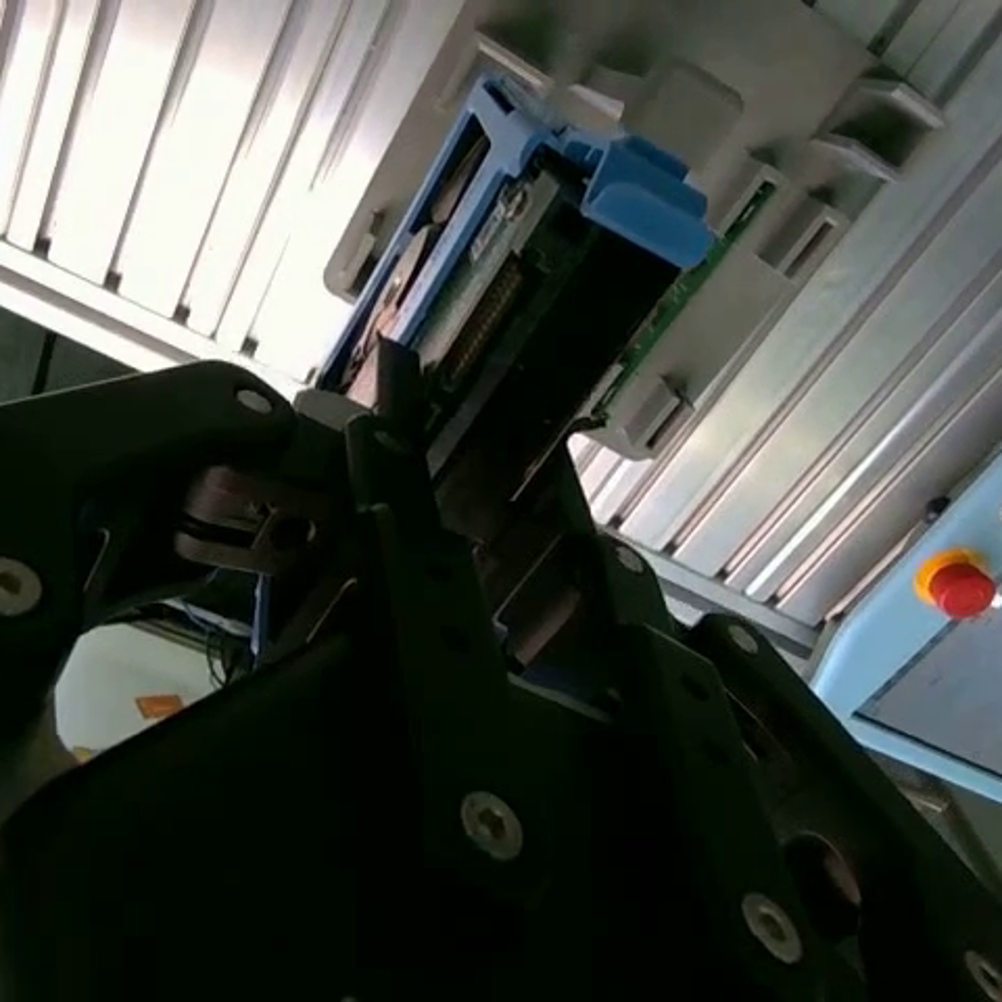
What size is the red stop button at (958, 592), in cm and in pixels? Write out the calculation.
True size ~ 3.8 cm
Endpoints: (938, 553), (971, 618)
Apparent size = sqrt((971 - 938)**2 + (618 - 553)**2) = 73 px
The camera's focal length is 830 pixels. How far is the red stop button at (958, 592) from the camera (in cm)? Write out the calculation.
Distance from the camera = focal length * true size / apparent size = 830 * 3.8 / 73 = 43.2 cm
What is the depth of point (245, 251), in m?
0.425
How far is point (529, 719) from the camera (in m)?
0.087
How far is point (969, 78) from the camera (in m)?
0.366
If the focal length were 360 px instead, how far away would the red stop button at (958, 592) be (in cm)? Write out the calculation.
Distance from the camera = focal length * true size / apparent size = 360 * 3.8 / 73 = 18.7 cm
